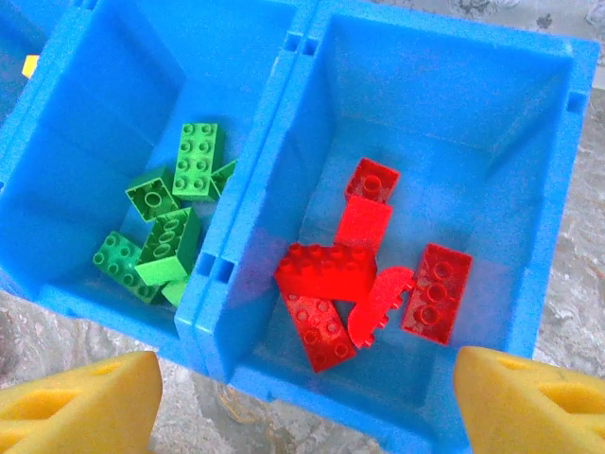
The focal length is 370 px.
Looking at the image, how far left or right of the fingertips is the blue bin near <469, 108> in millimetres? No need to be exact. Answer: Approximately 110 millimetres right.
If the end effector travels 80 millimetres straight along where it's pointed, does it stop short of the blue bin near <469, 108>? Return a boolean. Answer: True
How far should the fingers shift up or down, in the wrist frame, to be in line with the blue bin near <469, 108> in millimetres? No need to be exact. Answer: 39 millimetres up in the tool frame.
